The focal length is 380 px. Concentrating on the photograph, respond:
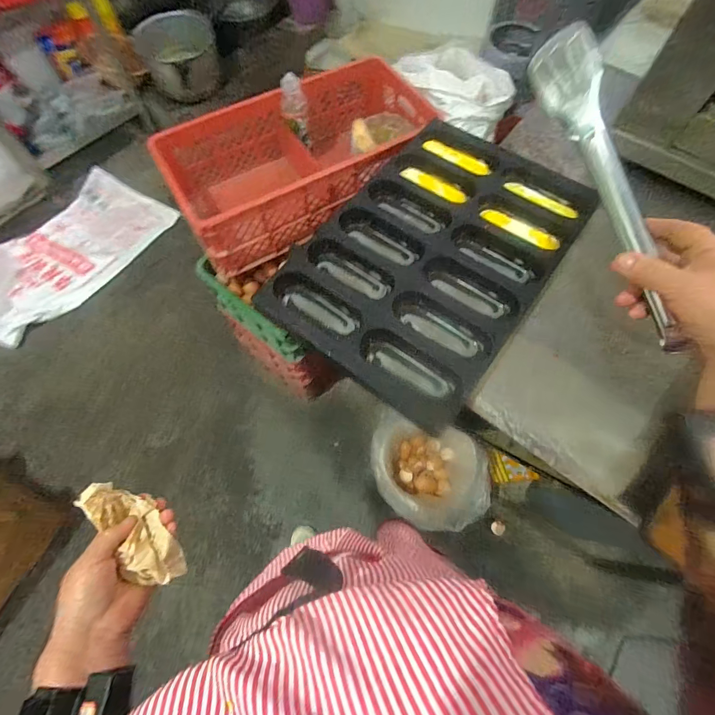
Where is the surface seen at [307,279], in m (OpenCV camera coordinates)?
(-0.095, -0.149, 0.730)

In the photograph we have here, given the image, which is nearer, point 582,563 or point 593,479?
point 593,479

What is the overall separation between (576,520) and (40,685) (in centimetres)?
131.7

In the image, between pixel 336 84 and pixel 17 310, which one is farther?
pixel 17 310

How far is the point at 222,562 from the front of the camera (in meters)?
1.23

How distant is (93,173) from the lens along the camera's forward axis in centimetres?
190.9

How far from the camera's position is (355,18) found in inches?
82.40

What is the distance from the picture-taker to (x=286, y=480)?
4.359 feet

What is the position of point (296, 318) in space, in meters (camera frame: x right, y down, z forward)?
(-0.115, -0.074, 0.718)

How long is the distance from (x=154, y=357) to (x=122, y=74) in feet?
4.94

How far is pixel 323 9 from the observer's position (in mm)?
2071

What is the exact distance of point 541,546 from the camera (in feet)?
4.05

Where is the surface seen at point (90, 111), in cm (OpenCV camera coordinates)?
(-127.7, -117.5, 182.4)

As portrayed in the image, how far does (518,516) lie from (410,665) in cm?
120.8

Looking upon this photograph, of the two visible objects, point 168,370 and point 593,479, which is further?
point 168,370

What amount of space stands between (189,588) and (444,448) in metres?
0.90

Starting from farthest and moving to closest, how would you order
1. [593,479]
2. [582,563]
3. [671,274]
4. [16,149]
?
1. [16,149]
2. [582,563]
3. [593,479]
4. [671,274]

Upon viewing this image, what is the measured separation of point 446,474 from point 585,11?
1535 millimetres

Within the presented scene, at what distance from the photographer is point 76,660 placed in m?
0.32

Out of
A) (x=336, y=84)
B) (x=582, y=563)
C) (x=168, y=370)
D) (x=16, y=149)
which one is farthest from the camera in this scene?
(x=16, y=149)

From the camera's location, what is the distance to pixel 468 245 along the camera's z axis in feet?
2.49

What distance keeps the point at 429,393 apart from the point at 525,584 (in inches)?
38.43

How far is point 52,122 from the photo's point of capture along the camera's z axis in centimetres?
172.8
